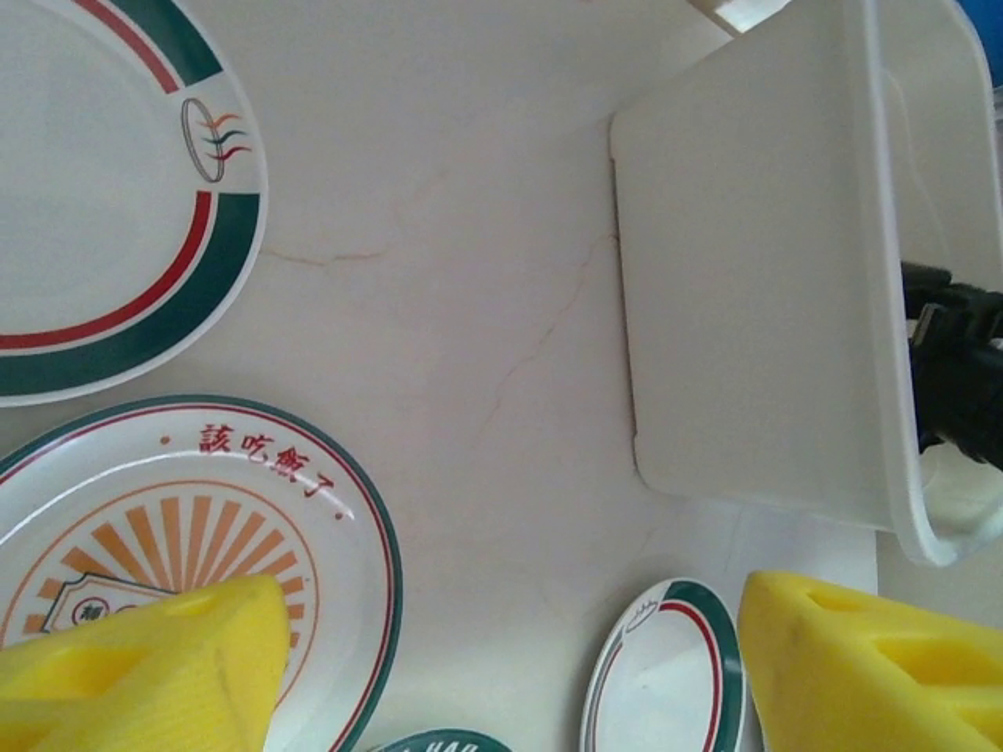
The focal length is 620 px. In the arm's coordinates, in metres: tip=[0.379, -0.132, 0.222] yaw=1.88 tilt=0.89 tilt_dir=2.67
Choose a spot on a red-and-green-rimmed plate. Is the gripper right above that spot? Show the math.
Red-and-green-rimmed plate: pixel (133, 184)
Spot straight below the gripper: (187, 518)
Gap right in the image: about -0.028 m
Gap up in the image: about 0.131 m
Image right, in the arm's axes = (cos(yaw), sin(yaw)) = (cos(1.88), sin(1.88)) = (-0.304, 0.953)
Image up, in the arm's axes = (-sin(yaw), cos(yaw)) = (-0.953, -0.304)
Move = gap right * image right + gap up * image up = -0.028 * (-0.304, 0.953) + 0.131 * (-0.953, -0.304) = (-0.116, -0.067) m
New position = tip + move = (0.379, -0.132) + (-0.116, -0.067) = (0.263, -0.199) m
Length of the move = sqrt((-0.116)^2 + (-0.067)^2) = 0.134 m
Lined up (within 0.02 m)? 0.134 >= 0.02, so no
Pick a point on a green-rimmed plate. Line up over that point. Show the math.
Green-rimmed plate: pixel (666, 690)
Spot straight below the gripper: (187, 518)
Gap right in the image: about 0.316 m
Gap up in the image: about -0.143 m
Image right, in the arm's axes = (cos(yaw), sin(yaw)) = (cos(1.88), sin(1.88)) = (-0.304, 0.953)
Image up, in the arm's axes = (-sin(yaw), cos(yaw)) = (-0.953, -0.304)
Move = gap right * image right + gap up * image up = 0.316 * (-0.304, 0.953) + (-0.143) * (-0.953, -0.304) = (0.040, 0.345) m
New position = tip + move = (0.379, -0.132) + (0.040, 0.345) = (0.419, 0.213) m
Length of the move = sqrt(0.040^2 + 0.345^2) = 0.347 m
Already lined up (within 0.02 m)? 0.347 >= 0.02, so no
